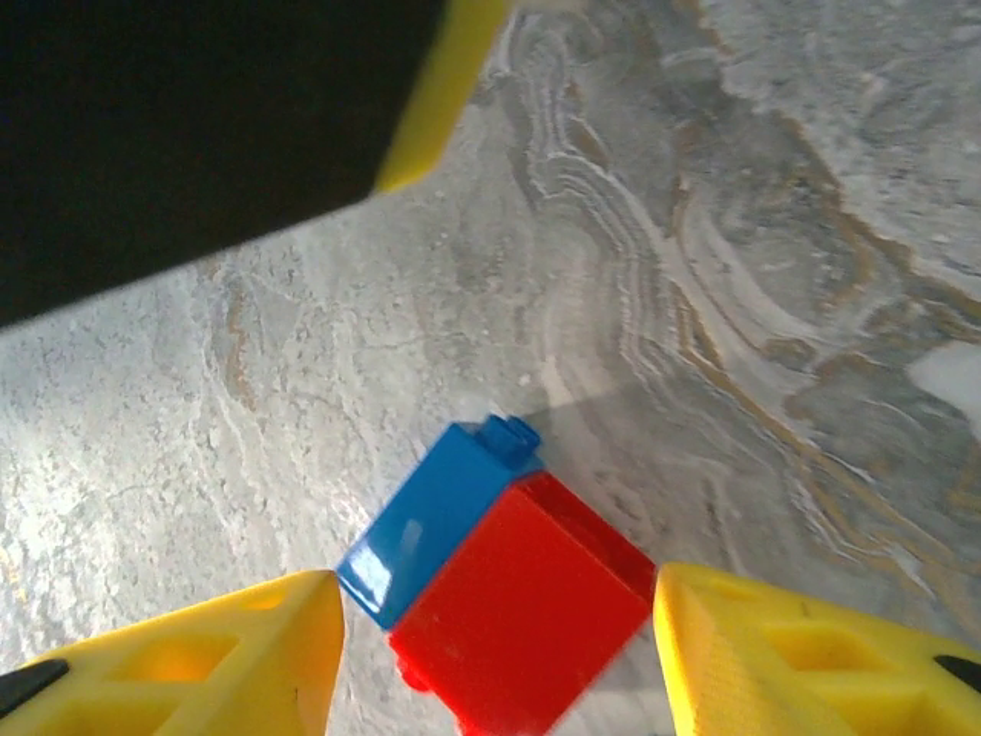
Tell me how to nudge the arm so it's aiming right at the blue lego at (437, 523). Go 1.1 cm left and 0.1 cm up.
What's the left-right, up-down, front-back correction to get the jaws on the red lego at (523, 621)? Should be 0.4 cm right, 1.1 cm down and 0.5 cm forward.
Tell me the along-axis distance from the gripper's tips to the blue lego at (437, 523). 1.6 cm from the fingertips.
